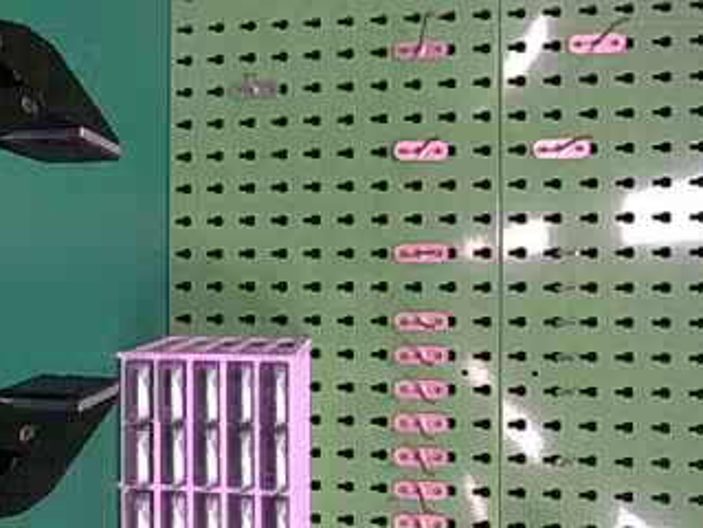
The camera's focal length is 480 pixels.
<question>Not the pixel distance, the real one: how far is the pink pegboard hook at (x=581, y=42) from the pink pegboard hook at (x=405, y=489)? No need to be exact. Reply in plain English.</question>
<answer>Straight-line distance, the pink pegboard hook at (x=581, y=42) to the pink pegboard hook at (x=405, y=489): 691 millimetres.</answer>
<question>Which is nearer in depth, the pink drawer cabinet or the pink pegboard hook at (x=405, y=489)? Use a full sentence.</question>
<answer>Weighing the pink drawer cabinet against the pink pegboard hook at (x=405, y=489) for camera distance, the nearer is the pink drawer cabinet.</answer>
